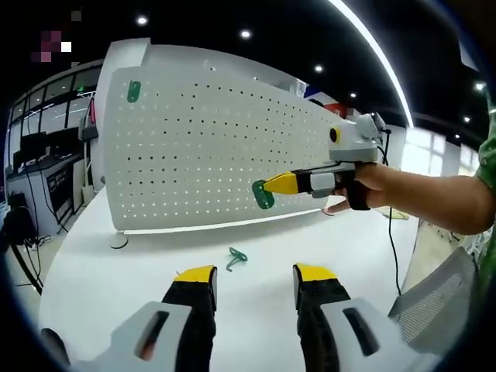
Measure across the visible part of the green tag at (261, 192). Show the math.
Real span ≈ 4.3 cm
Edge pixels: (257, 180), (268, 208)
Span in the image = √((268 − 257)² + (208 − 180)²) = 30 px
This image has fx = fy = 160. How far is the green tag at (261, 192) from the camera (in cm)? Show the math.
Distance from the camera = focal length × real span ÷ span in the image = 160 × 4.3 ÷ 30 = 22.9 cm
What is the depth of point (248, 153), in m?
0.382
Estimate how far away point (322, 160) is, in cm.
52.0
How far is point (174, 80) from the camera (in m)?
0.246
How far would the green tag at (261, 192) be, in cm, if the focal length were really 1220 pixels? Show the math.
Distance from the camera = focal length × real span ÷ span in the image = 1220 × 4.3 ÷ 30 = 174.9 cm
